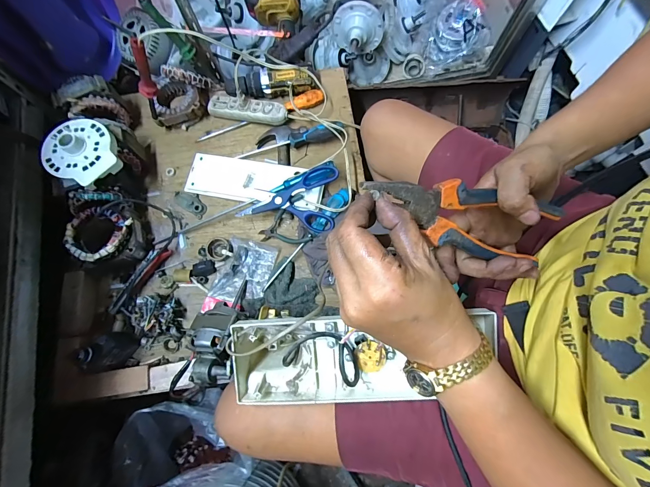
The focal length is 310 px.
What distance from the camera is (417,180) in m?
0.512

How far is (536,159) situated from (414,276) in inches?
5.97

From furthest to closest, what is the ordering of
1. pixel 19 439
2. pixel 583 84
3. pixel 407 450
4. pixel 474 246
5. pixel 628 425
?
pixel 583 84 → pixel 19 439 → pixel 407 450 → pixel 474 246 → pixel 628 425

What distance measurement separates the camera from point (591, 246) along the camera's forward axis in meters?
0.256

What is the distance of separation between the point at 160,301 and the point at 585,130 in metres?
0.623

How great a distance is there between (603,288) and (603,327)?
0.087ft

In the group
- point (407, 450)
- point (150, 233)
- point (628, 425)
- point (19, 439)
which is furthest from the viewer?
point (150, 233)

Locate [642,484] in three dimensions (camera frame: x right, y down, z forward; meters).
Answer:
(0.172, 0.131, 0.167)

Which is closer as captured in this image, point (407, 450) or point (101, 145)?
point (407, 450)

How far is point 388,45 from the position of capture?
843mm

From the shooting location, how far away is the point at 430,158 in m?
0.497

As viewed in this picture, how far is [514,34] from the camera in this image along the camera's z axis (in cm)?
77.9

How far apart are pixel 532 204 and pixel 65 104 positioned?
758 millimetres

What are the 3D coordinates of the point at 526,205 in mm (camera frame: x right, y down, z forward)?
(154, -29, 235)

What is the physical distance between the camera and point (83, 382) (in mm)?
504

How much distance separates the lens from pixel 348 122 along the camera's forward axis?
675 millimetres

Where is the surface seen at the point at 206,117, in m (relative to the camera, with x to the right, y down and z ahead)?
(-0.266, -0.283, 0.690)

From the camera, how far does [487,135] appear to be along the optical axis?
0.941 meters

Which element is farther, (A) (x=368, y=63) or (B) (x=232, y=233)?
(A) (x=368, y=63)

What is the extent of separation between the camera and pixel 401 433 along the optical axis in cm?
34.7

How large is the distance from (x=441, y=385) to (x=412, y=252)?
9.2 centimetres

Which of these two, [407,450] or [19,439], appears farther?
[19,439]

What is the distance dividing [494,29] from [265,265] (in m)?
0.911
